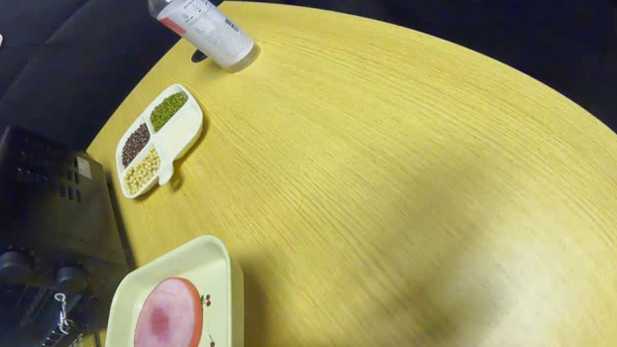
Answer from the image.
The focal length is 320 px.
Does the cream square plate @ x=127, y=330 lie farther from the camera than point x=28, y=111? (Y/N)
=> N
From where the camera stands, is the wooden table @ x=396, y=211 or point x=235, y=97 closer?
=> wooden table @ x=396, y=211
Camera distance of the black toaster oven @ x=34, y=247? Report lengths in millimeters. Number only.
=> 204
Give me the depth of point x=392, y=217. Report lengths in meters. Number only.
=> 0.223
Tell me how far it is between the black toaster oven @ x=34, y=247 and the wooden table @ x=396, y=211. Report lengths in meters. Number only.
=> 0.305
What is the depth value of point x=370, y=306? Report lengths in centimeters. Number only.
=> 19.5
